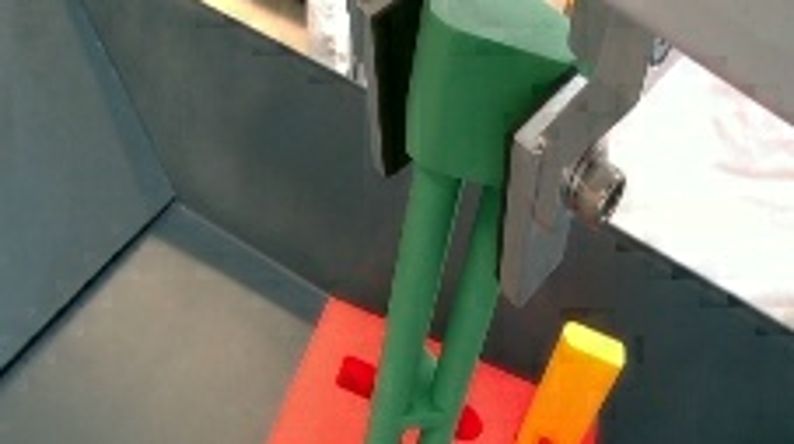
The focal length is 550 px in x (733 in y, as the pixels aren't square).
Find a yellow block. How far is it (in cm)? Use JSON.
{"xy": [585, 365], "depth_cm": 34.3}
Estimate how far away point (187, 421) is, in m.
0.422
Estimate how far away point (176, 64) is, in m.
0.483
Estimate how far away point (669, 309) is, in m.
0.416
